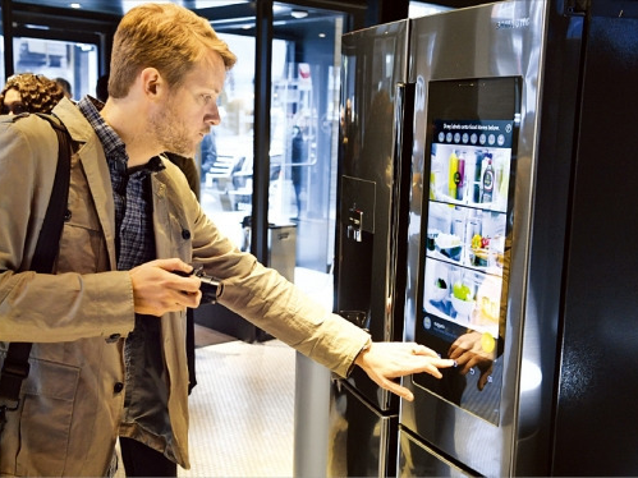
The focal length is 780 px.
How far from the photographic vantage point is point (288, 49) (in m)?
5.55

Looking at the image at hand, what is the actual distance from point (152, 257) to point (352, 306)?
107cm

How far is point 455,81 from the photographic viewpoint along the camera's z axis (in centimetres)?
195

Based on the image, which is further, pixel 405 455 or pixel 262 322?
pixel 405 455

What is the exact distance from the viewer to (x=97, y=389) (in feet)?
4.93

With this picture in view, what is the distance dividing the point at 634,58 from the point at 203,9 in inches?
164

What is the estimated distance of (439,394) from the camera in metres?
2.08

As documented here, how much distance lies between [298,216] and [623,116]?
4.44 meters

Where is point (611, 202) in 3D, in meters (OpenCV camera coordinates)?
(0.67, -0.08, 1.77)

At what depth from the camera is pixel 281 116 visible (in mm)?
5647

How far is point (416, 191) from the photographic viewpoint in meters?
2.12

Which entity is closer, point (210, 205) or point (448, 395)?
point (448, 395)

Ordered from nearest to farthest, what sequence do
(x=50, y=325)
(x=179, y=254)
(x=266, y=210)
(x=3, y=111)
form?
1. (x=50, y=325)
2. (x=179, y=254)
3. (x=3, y=111)
4. (x=266, y=210)

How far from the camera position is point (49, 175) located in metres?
1.40

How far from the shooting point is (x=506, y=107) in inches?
69.9

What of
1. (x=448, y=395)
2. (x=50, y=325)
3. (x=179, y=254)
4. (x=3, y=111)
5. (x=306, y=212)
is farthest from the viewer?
(x=306, y=212)

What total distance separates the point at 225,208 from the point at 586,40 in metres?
4.11

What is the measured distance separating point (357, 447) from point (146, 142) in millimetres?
1411

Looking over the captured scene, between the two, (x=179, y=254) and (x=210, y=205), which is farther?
(x=210, y=205)

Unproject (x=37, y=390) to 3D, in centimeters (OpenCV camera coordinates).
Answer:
(-52, 28, 144)

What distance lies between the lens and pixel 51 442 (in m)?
1.47

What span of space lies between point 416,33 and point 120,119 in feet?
3.02

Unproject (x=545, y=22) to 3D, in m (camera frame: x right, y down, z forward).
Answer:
(0.48, -0.46, 1.66)
